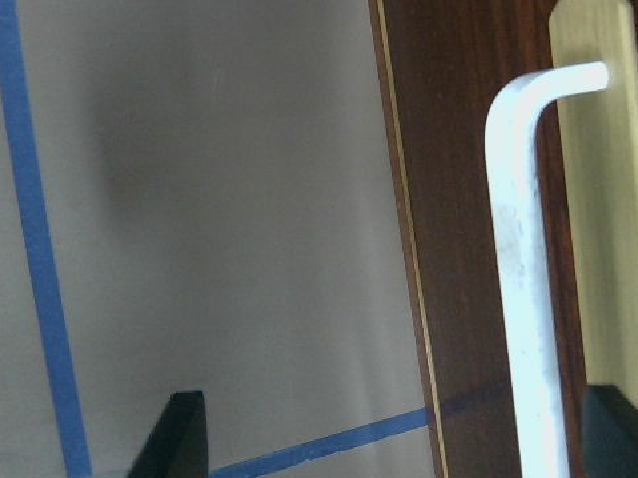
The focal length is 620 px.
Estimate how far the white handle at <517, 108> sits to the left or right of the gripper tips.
That's 1.2 in right.
